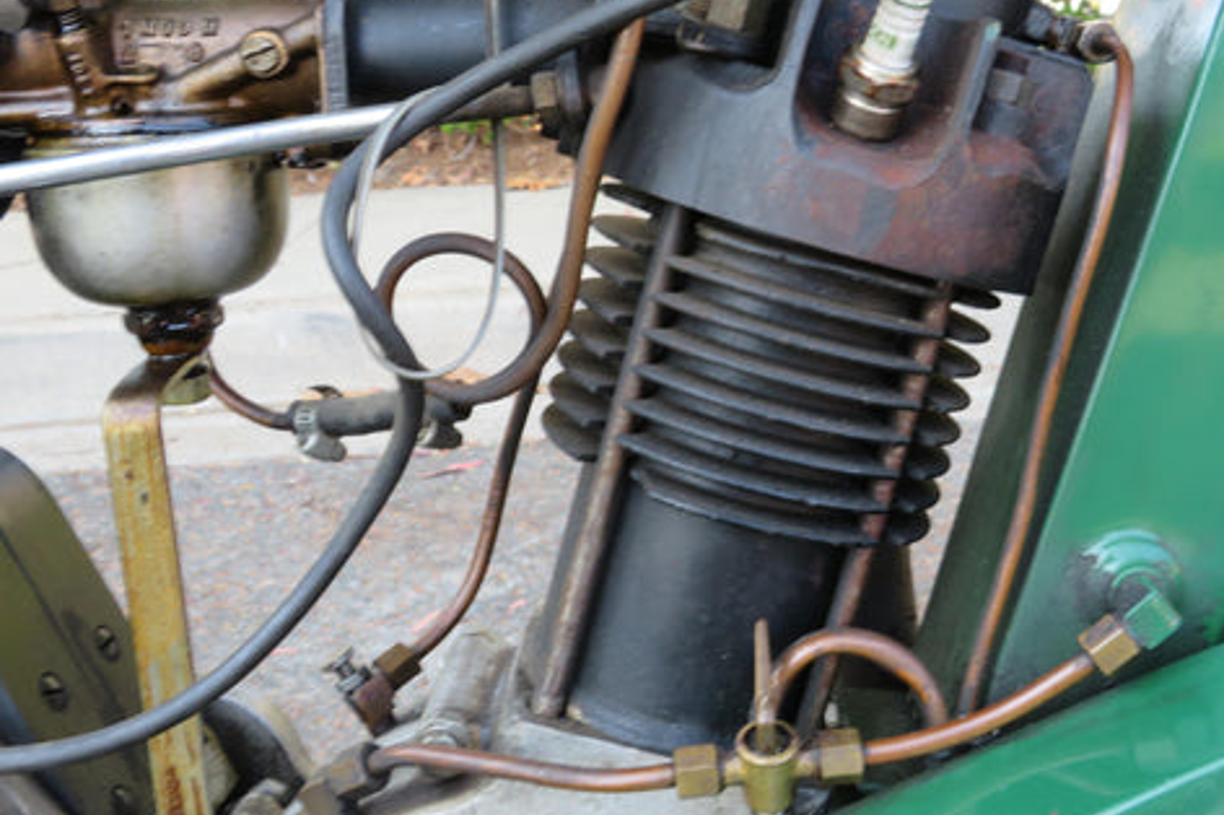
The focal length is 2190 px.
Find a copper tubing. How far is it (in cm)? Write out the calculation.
Pixel: (779, 673)
Opposite edges: (374, 772), (1095, 668)
Apparent size = √((1095 − 374)² + (772 − 668)²) = 728 px
Real size ≈ 19.8 cm
Depth = focal length × real size ÷ apparent size = 2190 × 19.8 ÷ 728 = 59.6 cm
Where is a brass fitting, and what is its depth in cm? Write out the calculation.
Pixel: (768, 766)
Opposite edges: (675, 777), (862, 756)
Apparent size = √((862 − 675)² + (777 − 756)²) = 188 px
Real size ≈ 5.0 cm
Depth = focal length × real size ÷ apparent size = 2190 × 5.0 ÷ 188 = 58.2 cm
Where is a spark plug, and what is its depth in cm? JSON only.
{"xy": [890, 42], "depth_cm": 55.9}
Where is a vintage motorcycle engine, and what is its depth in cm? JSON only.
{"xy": [794, 297], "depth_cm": 57.7}
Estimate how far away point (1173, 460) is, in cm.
60.4
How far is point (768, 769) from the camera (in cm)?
57.5
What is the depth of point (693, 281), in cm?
60.1
